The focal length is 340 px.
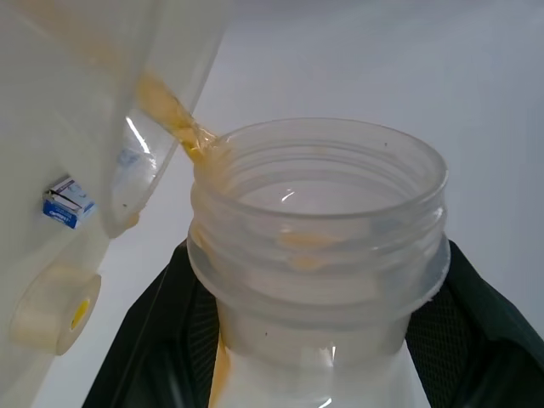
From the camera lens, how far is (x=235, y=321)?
7.2cm

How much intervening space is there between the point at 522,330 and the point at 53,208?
37.6cm

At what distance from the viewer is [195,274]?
0.230 feet

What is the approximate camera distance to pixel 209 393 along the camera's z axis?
73 millimetres

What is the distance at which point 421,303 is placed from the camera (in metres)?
0.071

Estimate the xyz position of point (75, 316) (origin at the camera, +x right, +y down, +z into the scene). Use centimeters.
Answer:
(-24.3, 14.3, 41.7)

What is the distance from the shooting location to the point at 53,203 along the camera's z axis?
32.8 centimetres

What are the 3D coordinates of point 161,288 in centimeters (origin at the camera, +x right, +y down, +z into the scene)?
(-2.1, 1.7, 6.7)

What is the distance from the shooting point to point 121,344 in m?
0.061

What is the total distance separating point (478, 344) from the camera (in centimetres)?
6.1

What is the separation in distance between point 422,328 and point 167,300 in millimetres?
55

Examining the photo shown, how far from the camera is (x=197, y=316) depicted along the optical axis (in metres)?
0.065

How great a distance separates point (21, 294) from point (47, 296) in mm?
25

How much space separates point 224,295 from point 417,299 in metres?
0.041

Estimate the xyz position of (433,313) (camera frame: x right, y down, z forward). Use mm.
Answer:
(36, 24, 71)

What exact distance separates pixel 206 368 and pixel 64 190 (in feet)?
1.079

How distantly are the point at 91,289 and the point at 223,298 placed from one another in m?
0.432

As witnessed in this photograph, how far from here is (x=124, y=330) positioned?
62 mm
